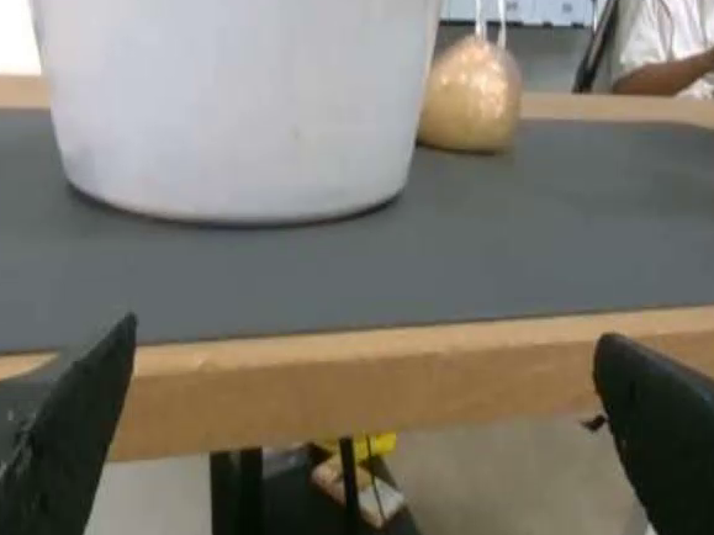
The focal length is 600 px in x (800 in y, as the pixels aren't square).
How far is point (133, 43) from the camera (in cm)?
24.3
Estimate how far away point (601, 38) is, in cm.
217.4
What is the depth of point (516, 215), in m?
0.333
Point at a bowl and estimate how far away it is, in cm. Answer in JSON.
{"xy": [225, 68], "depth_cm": 24.4}
